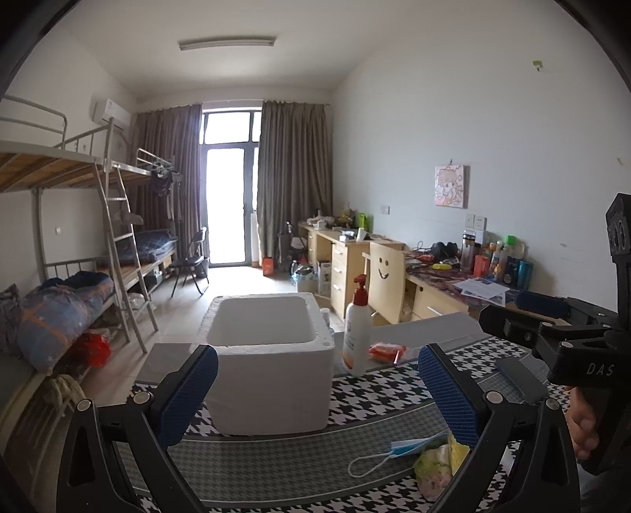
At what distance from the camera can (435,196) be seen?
5.282ft

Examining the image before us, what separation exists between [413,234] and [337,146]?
2.26 m

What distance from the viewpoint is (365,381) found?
16.92 inches

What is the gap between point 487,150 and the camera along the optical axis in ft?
3.50

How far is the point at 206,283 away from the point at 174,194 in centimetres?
139.9

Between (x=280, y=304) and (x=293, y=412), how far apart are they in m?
0.18

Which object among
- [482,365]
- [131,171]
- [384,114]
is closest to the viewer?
[482,365]

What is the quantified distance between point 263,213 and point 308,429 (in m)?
3.60

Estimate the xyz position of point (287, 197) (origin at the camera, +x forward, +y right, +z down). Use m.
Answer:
(3.660, -0.465, -1.206)

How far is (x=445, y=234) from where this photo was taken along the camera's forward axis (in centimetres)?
156.4

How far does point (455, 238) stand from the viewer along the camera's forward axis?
4.833 feet

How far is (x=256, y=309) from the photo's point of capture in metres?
0.41

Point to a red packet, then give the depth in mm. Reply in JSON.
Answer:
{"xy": [387, 351], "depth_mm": 488}

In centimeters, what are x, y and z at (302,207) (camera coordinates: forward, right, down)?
(376.5, -23.4, -106.8)

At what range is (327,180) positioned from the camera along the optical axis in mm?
3734

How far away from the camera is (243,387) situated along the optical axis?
26.4cm

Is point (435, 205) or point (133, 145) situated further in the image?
point (133, 145)

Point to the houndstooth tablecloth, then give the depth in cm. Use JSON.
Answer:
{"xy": [276, 466], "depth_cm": 24.9}

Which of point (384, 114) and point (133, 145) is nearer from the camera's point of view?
point (384, 114)

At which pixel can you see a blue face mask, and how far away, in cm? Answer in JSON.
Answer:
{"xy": [406, 446], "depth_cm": 24.8}

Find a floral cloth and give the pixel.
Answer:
(432, 470)

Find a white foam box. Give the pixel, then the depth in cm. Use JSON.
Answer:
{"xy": [268, 363], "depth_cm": 25.8}
